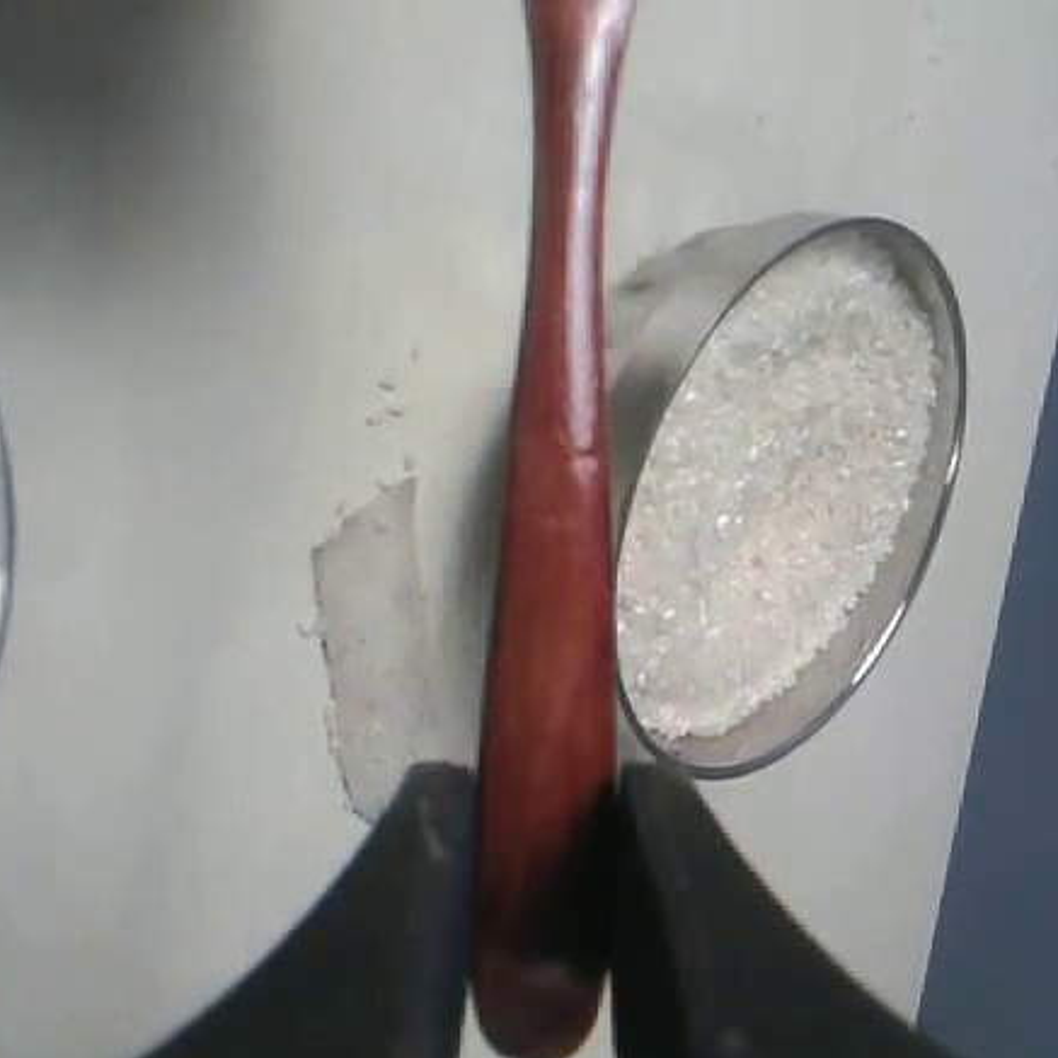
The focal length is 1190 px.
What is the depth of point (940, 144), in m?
0.394
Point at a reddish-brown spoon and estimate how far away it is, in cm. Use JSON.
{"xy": [550, 744], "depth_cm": 10.9}
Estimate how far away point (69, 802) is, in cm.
24.3
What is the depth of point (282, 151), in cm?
23.2
